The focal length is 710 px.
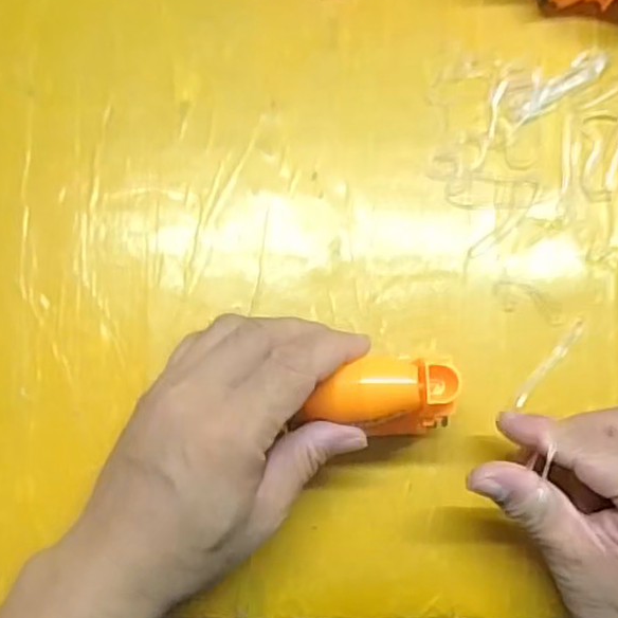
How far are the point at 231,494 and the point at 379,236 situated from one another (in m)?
0.17

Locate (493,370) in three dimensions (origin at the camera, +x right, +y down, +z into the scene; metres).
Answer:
(0.092, 0.033, 0.363)

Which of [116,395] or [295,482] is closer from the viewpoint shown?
[295,482]

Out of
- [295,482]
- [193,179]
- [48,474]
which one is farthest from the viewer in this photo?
[193,179]

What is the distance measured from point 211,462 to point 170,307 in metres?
0.12

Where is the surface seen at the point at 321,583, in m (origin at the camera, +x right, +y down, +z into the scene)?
(0.006, 0.136, 0.338)

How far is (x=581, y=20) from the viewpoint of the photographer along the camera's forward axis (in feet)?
1.34

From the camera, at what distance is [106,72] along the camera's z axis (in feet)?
1.33

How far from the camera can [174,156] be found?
0.39m

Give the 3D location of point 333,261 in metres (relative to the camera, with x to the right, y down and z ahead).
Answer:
(0.012, -0.023, 0.378)

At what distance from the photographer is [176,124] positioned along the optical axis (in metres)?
0.40

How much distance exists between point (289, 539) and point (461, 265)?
166mm

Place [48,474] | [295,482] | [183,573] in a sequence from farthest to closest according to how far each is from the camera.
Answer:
[48,474] > [295,482] > [183,573]

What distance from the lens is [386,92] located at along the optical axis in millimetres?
401

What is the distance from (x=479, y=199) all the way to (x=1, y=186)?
0.26 metres

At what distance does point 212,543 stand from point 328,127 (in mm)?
231

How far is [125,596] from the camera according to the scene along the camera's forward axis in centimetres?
27.0

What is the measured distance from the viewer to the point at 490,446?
35.0cm

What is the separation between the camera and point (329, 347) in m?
0.31

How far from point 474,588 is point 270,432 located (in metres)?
0.14

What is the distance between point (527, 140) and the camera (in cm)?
39.1

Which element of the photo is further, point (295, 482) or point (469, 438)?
point (469, 438)

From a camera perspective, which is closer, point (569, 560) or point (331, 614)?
point (569, 560)
